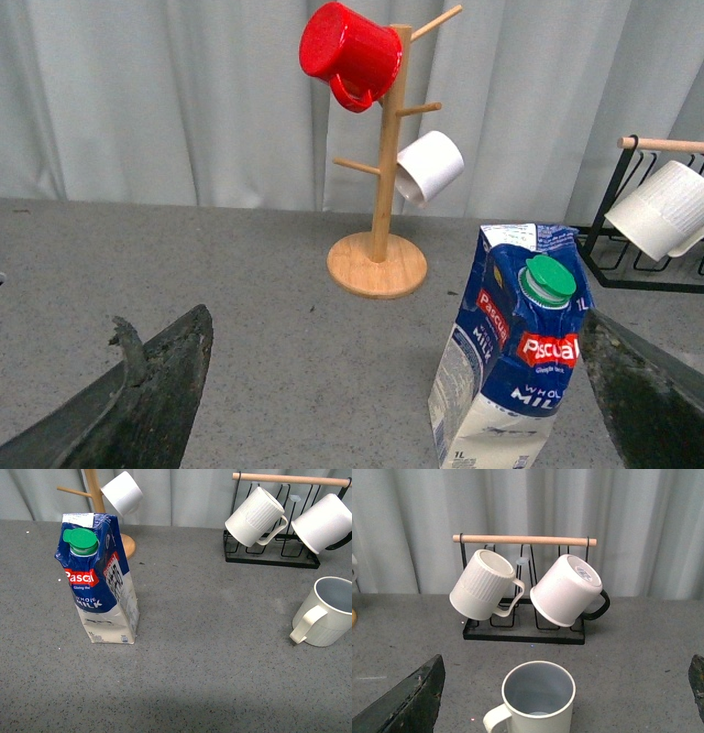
Tell me how far into the scene the surface at 568,649 sits, measured from the camera. Use cm. Number only.
53.3
Compute the depth of the surface at 498,515 in camera coordinates. Use cm. Number only.
62.8
Calculate the distance from the surface at 359,555 to the surface at 584,686. Use cm. Number only.
55.3
